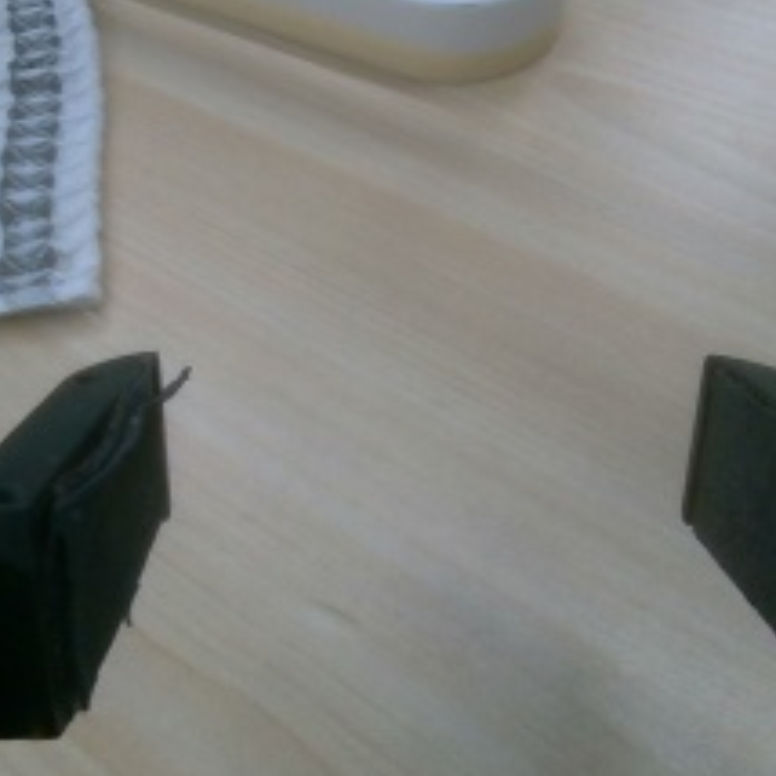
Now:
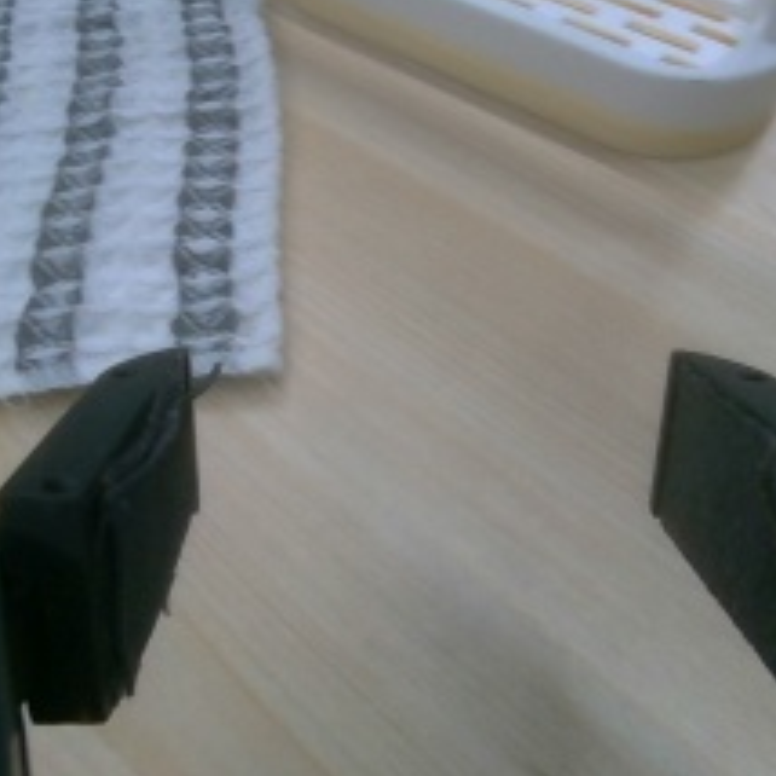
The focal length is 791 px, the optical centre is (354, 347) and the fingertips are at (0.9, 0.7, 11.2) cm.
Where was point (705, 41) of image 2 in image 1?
out of view
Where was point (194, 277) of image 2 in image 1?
[17, 225]
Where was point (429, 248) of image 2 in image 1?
[241, 181]
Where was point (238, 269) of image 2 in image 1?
[59, 215]
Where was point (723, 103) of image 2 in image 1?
[498, 25]
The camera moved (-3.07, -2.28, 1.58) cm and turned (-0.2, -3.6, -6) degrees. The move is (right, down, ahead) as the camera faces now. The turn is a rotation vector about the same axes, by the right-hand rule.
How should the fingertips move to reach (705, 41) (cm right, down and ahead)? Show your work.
Match in image 1: out of view, so can't triangulate
Depth by eye ≈ 21.7 cm
Right of the camera = (x - centre x) * depth / focal length = (705 - 354) * 21.7 / 791 = 9.6 cm
Down from the camera = (y - centre y) * depth / focal length = (41 - 347) * 21.7 / 791 = -8.4 cm
From the fingertips = (right, down, depth) - fingertips = (9.6, -8.4, 21.7) - (0.9, 0.7, 11.2) = (8.7, -9.1, 10.5) cm
Is that point where the fingertips would close? no
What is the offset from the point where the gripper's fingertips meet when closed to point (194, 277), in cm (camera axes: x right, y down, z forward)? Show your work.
Match in image 1: (17, 225)
Lens distortion: small
With the camera's turn undone = (17, 225) rotated by (0.2, 3.6, 6) degrees = (88, 194)
Shift in x = 88 - 194 = -106 px
Pixels from centre = 88 - 354 = -266 px
Depth = (focal length * move right - pixels from centre * move ahead) / shift = (791 * (-3.07) - (-266) * 1.58) / (-106) = (-2428.37 - (-420.28)) / (-106) = -2008.09 / (-106) = 18.9 cm
Right of the camera = (x - centre x) * depth / focal length = (194 - 354) * 18.9 / 791 = -3.8 cm
Down from the camera = (y - centre y) * depth / focal length = (277 - 347) * 18.9 / 791 = -1.7 cm
From the fingertips = (right, down, depth) - fingertips = (-3.8, -1.7, 18.9) - (0.9, 0.7, 11.2) = (-4.7, -2.4, 7.7) cm
Is that point where the fingertips would close? no
